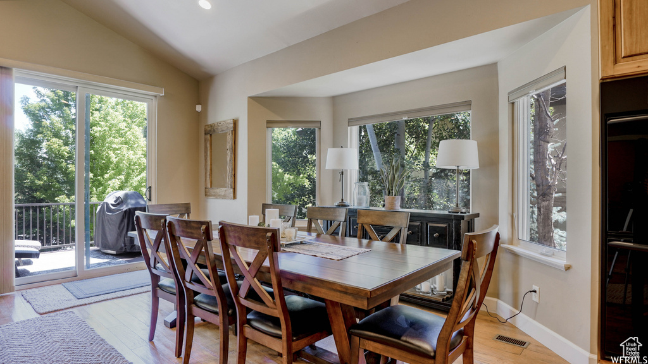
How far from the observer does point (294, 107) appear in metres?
4.48

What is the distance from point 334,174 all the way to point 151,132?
2.54 meters

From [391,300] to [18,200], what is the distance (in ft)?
13.4

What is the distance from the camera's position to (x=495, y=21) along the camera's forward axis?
2.46 metres

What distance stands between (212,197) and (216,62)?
184cm

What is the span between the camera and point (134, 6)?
383cm

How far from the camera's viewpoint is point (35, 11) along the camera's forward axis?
3.71 meters

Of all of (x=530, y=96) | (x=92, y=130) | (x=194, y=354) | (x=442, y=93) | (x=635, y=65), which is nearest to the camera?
(x=635, y=65)

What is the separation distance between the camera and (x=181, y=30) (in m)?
4.04

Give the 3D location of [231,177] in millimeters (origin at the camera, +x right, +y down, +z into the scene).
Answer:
(-1217, -54, 4621)

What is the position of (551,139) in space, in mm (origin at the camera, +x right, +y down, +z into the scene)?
(1753, -329, 2693)

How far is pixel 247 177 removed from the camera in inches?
174

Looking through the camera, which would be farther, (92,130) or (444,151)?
(92,130)

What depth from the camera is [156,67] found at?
4.74 meters

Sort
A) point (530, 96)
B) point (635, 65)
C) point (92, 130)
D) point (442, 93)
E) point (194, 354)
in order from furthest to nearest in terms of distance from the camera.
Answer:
point (92, 130)
point (442, 93)
point (530, 96)
point (194, 354)
point (635, 65)

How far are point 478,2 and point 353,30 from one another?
1165 millimetres

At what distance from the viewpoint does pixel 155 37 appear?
4.31m

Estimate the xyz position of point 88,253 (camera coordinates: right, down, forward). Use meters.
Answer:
(-2.83, 0.86, 4.20)

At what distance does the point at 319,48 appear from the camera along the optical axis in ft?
12.0

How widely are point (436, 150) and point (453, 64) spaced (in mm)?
895

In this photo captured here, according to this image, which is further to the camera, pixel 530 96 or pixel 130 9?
pixel 130 9

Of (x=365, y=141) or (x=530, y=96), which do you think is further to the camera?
(x=365, y=141)

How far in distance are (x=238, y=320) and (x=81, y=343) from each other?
5.06 feet
